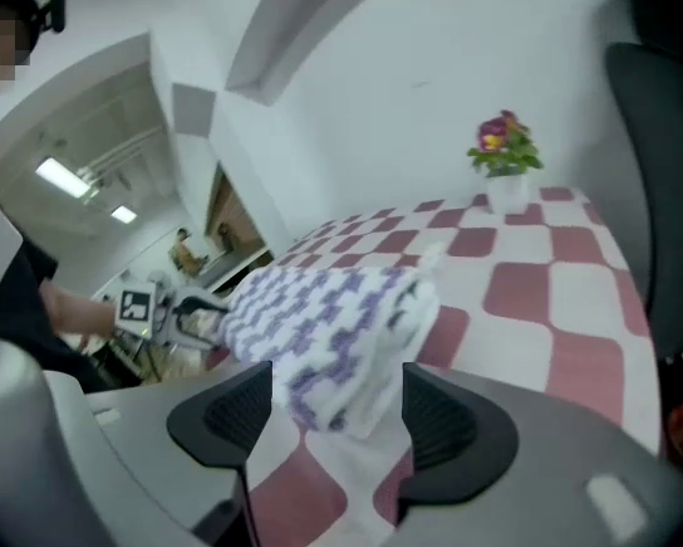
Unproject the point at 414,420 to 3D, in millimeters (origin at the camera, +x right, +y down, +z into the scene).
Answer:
(34, 66, 71)

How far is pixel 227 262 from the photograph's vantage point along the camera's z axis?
1604 millimetres

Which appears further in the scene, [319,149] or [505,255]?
[319,149]

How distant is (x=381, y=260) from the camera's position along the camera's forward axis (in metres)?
0.321

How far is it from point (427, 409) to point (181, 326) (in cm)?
40.4

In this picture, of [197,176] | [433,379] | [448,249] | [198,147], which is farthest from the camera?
[197,176]

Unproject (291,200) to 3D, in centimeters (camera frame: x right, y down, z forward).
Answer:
(-21.4, -31.8, 77.7)

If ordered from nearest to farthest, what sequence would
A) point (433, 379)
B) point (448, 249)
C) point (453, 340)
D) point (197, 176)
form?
1. point (433, 379)
2. point (453, 340)
3. point (448, 249)
4. point (197, 176)

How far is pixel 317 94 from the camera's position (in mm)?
491

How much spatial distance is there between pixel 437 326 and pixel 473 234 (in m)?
0.180

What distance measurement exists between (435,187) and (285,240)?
67.5 centimetres

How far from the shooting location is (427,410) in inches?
2.49

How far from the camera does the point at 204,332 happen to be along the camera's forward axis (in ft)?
1.319

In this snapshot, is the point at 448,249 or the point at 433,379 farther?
the point at 448,249

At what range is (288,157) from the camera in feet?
2.422

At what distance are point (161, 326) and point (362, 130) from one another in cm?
69.7

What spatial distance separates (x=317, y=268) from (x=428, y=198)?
1.203 ft

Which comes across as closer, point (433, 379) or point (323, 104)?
point (433, 379)

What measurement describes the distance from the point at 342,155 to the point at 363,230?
1.068ft

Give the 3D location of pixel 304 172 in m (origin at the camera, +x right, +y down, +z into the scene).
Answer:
(-0.162, -0.450, 0.779)

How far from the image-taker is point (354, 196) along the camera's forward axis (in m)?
0.686

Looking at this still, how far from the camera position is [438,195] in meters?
0.473

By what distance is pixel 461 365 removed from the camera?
0.129 m
